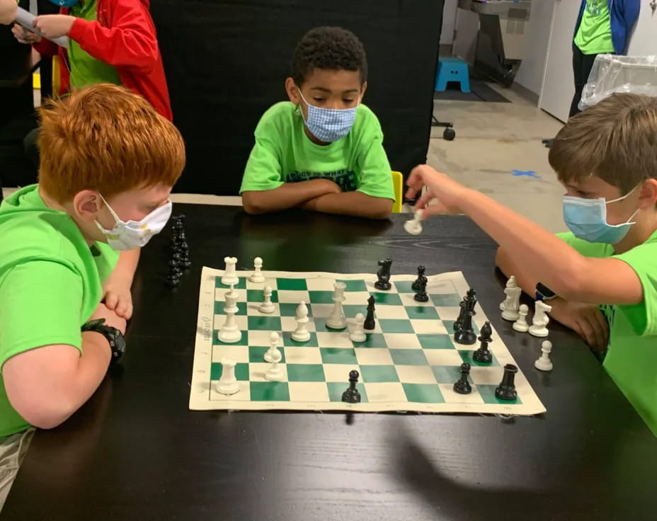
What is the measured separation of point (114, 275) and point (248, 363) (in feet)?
1.27

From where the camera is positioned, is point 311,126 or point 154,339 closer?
point 154,339

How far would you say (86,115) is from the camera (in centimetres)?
120

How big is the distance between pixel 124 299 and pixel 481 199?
700 mm

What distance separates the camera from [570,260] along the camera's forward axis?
4.12ft

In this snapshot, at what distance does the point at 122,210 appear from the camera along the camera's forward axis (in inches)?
49.4

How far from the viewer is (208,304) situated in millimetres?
1455

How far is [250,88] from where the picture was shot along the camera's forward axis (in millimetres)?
3717

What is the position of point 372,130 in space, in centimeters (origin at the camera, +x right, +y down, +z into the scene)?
(14, -40, 225)

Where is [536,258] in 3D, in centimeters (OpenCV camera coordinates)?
(37, 0, 128)

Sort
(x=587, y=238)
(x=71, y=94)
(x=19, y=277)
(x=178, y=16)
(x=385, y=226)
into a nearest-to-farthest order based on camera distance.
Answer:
1. (x=19, y=277)
2. (x=71, y=94)
3. (x=587, y=238)
4. (x=385, y=226)
5. (x=178, y=16)

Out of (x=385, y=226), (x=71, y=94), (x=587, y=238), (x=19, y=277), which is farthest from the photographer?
(x=385, y=226)

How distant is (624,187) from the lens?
1.39m

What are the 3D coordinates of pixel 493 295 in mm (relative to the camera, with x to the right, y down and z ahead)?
(368, 78, 1610)

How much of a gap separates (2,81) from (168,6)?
0.88 m

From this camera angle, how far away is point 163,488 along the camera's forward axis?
938 millimetres

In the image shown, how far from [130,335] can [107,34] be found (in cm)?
166

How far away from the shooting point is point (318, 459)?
1.02 m

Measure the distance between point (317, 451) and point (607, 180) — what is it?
79 centimetres

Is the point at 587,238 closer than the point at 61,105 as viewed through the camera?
No

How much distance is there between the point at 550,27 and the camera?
669cm

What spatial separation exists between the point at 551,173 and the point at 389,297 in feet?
12.1

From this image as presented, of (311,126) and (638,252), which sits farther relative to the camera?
(311,126)
